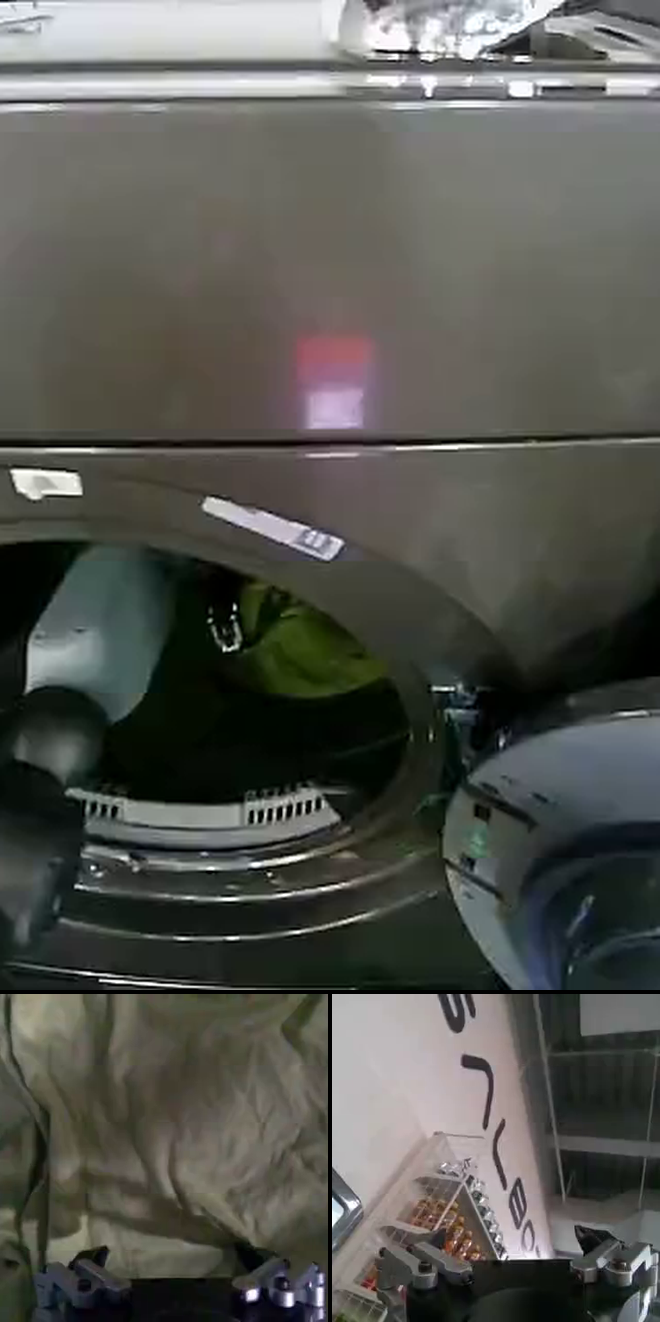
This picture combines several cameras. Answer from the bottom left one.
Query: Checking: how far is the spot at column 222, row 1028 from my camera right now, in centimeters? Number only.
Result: 17.7
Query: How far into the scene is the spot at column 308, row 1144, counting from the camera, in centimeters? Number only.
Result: 19.6
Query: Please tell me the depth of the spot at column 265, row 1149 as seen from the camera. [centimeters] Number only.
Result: 19.2
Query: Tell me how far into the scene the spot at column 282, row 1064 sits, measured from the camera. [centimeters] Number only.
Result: 18.6
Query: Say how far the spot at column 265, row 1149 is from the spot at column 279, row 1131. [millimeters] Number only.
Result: 14
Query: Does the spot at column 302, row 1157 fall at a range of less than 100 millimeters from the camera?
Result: No
